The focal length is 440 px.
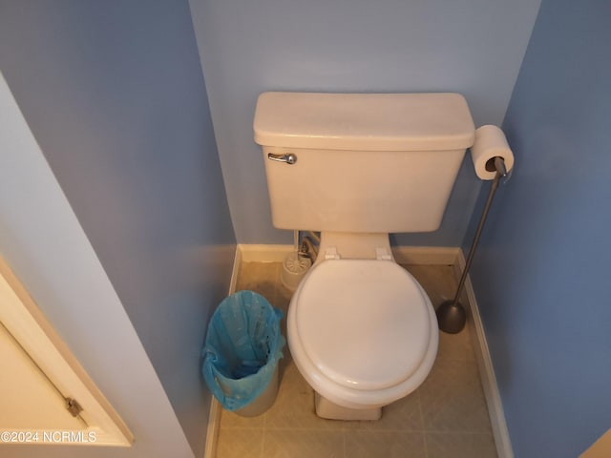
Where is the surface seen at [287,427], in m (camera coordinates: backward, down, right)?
(-1.35, 0.61, -0.05)

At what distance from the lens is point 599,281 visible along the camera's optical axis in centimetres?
84

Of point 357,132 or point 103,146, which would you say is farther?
point 357,132

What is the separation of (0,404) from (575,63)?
1441 mm

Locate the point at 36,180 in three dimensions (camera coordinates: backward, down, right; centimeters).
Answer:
(-53, -6, -32)

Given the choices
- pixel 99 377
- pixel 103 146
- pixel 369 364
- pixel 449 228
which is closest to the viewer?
pixel 103 146

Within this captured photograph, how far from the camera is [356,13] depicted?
1.04 metres

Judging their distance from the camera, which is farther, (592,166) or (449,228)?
(449,228)

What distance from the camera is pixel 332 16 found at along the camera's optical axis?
1049mm

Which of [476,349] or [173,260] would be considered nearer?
[173,260]

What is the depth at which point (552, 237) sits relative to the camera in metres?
1.01

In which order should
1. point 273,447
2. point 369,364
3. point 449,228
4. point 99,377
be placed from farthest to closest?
point 449,228
point 273,447
point 369,364
point 99,377

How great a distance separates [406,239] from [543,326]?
0.66 metres

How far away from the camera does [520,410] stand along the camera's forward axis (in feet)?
3.82

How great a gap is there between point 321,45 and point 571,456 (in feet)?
3.56

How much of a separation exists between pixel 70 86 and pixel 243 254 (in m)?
1.20

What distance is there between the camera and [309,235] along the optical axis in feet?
5.28

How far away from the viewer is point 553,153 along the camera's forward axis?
1000 millimetres

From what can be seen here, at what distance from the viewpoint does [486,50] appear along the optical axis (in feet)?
3.62

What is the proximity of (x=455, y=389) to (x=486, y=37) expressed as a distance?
41.1 inches

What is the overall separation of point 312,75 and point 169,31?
38 cm

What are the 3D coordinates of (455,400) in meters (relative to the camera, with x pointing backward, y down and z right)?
(-1.39, 0.54, 0.48)

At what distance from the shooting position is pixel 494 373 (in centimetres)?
134
